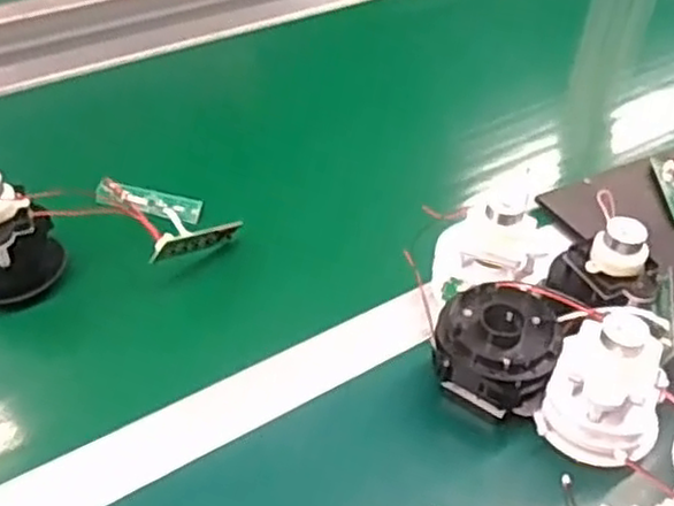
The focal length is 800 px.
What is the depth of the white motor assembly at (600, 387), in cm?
44.2
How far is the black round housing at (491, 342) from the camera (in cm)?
47.3
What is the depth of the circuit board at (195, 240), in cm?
53.9
